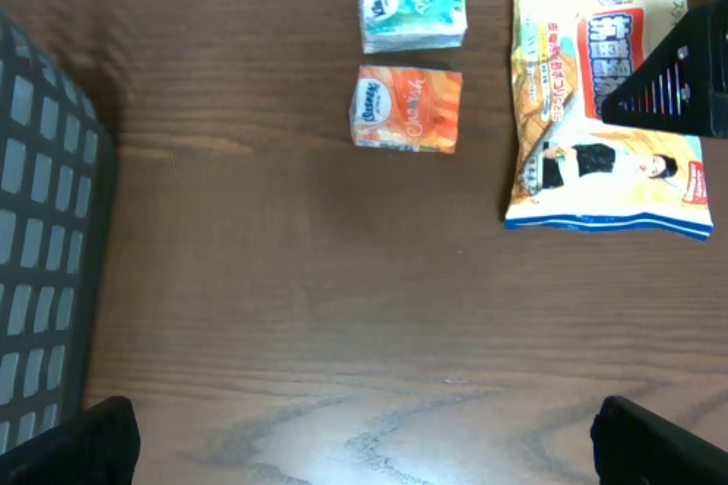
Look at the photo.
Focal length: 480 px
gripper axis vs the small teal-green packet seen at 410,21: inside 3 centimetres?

no

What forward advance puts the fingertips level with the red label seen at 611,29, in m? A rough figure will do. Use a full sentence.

The gripper's remaining advance to be level with the red label seen at 611,29 is 0.29 metres.

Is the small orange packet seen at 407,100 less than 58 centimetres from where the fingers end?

yes

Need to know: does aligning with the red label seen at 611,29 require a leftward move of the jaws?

no

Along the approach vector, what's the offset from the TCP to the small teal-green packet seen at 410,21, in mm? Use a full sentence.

The along-axis distance from the fingertips to the small teal-green packet seen at 410,21 works out to 301 millimetres.

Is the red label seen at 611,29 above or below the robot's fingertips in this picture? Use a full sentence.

The red label seen at 611,29 appears above the robot's fingertips in the picture.

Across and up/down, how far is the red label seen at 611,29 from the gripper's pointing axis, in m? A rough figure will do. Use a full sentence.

To line the gripper up with the red label seen at 611,29 in its own frame, it should move 0.17 metres right and 0.07 metres up.

